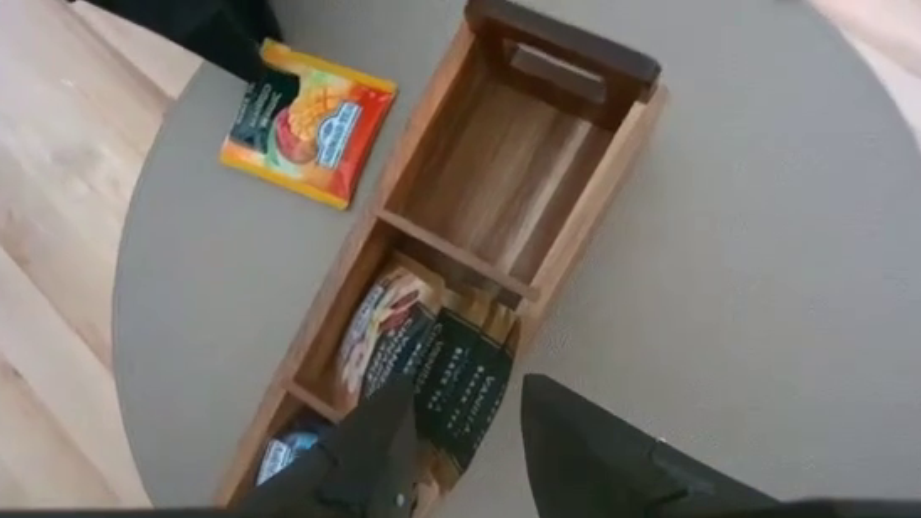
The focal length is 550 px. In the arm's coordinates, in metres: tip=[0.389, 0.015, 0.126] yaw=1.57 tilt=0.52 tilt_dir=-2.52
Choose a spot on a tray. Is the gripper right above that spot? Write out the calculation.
Tray: pixel (518, 167)
Where the gripper would land: (541, 364)
Gap right in the image ≈ -0.008 m
Gap up in the image ≈ 0.085 m
Image right, in the arm's axes = (cos(yaw), sin(yaw)) = (cos(1.57), sin(1.57)) = (0.001, 1.000)
Image up, in the arm's axes = (-sin(yaw), cos(yaw)) = (-1.000, 0.001)
Move = gap right × image right + gap up × image up = -0.008 × (0.001, 1.000) + 0.085 × (-1.000, 0.001) = (-0.085, -0.008) m
Target = tip + move = (0.389, 0.015) + (-0.085, -0.008) = (0.304, 0.007) m
Distance to move = √((-0.085)² + (-0.008)²) = 0.085 m
Lined up (within 0.02 m)? 0.085 ≥ 0.02, so no
